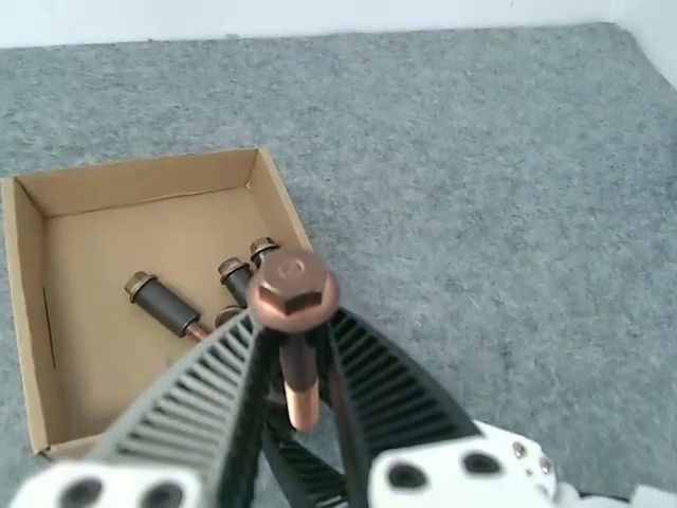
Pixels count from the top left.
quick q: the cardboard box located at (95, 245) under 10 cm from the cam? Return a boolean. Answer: false
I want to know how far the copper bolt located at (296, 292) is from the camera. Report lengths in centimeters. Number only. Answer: 9.5
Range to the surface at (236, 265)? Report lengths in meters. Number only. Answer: 0.281
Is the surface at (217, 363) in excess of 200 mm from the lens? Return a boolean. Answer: false
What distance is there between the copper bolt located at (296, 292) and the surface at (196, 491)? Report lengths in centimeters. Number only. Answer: 3.9
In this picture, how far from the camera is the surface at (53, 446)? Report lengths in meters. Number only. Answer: 0.193
